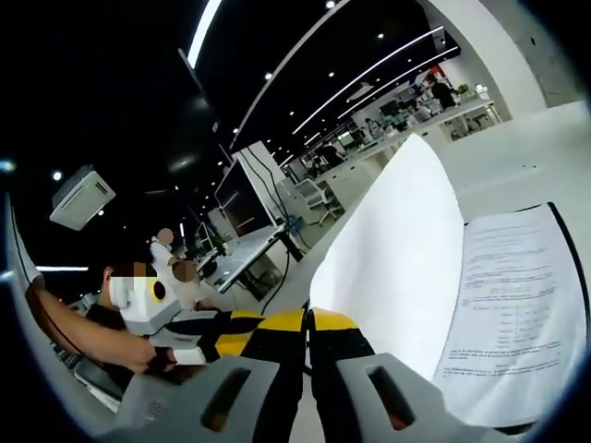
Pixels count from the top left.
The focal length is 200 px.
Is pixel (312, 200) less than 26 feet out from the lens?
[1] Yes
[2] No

[1]

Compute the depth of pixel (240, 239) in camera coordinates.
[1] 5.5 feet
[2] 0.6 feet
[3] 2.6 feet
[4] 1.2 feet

[3]

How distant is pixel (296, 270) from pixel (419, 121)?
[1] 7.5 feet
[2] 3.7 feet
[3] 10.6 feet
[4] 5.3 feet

[3]

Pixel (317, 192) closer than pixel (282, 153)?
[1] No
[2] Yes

[2]

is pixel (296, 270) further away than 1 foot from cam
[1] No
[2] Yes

[2]

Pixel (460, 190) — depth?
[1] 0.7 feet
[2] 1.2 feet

[2]

